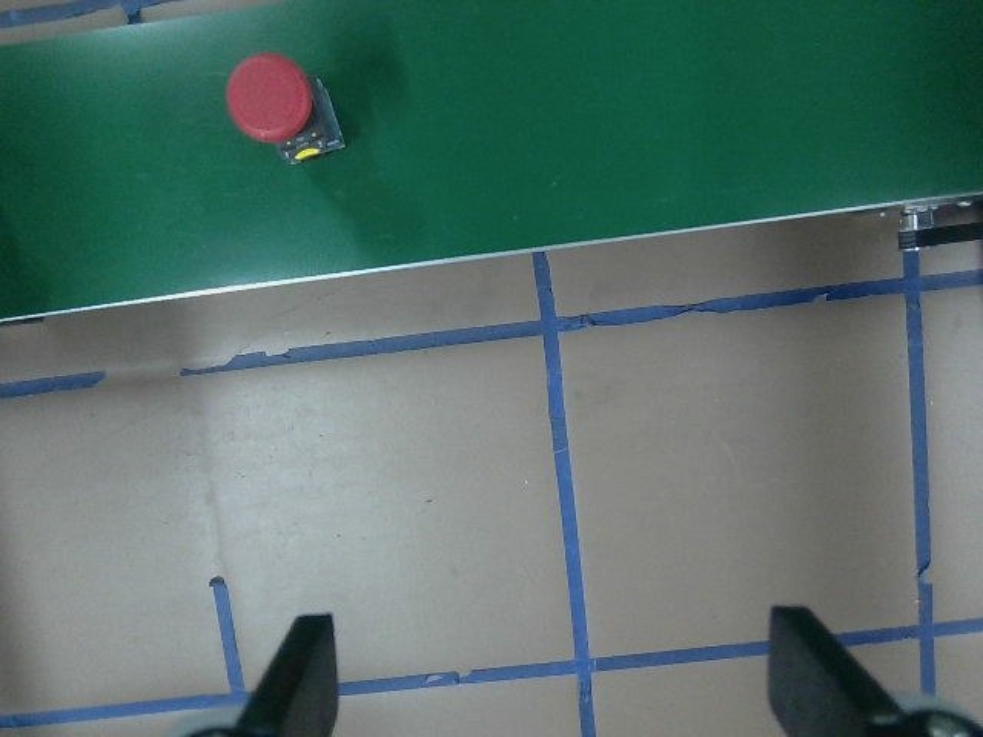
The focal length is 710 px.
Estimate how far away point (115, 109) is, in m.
0.394
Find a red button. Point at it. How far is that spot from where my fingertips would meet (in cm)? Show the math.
Where the fingertips would meet: pixel (547, 625), depth ≈ 16.0 cm
Red button: pixel (268, 92), depth ≈ 33.1 cm
Ahead = object depth − fingertip depth = 33.1 − 16.0 = 17.1 cm
Right of the fingertips ≈ -11.7 cm
Down from the fingertips ≈ -18.5 cm
Straight-line distance = √(ahead² + right² + down²) = √(17.1² + (-11.7)² + (-18.5)²) = 27.8 cm
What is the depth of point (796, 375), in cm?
47.4
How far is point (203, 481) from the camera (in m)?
0.491
